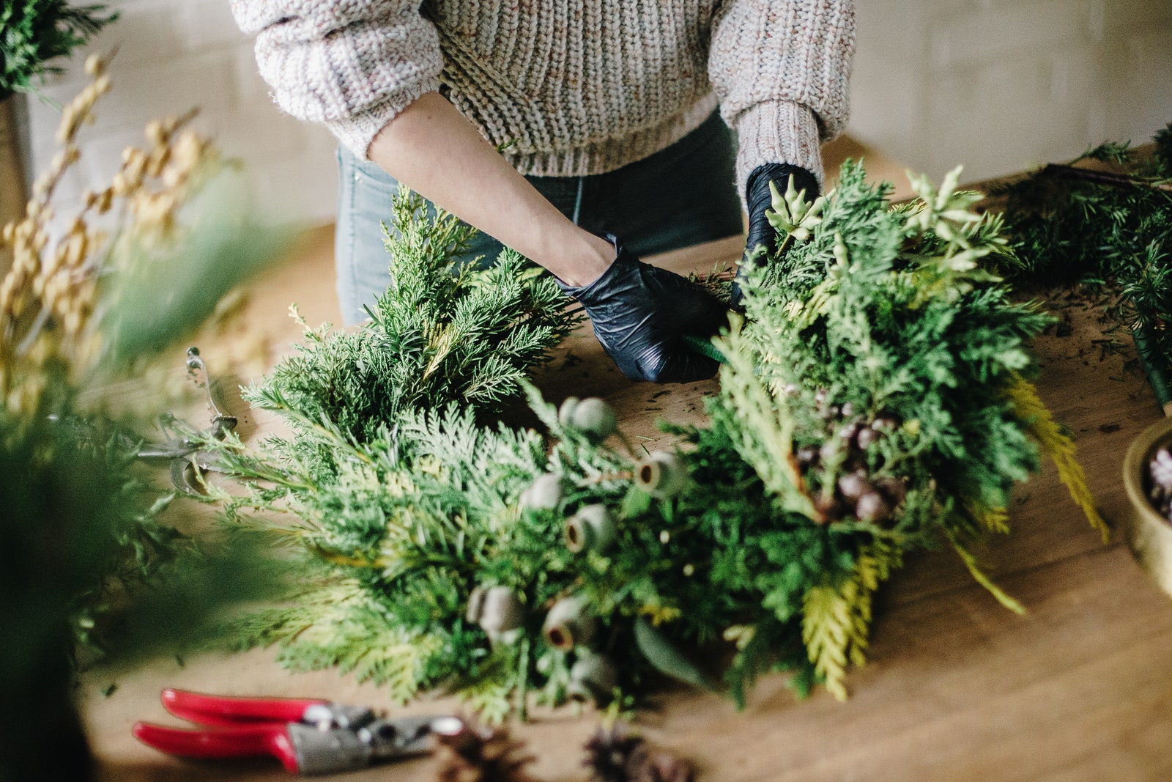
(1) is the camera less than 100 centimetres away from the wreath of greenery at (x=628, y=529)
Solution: yes
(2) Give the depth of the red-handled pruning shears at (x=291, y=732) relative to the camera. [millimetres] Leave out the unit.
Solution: 533
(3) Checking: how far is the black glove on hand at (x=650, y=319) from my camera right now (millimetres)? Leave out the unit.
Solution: 753
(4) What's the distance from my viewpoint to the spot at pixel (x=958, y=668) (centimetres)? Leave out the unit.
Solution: 54.5
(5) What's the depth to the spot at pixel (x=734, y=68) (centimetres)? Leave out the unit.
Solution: 92.0
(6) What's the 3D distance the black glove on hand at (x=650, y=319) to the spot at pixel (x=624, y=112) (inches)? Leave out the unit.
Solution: 12.0
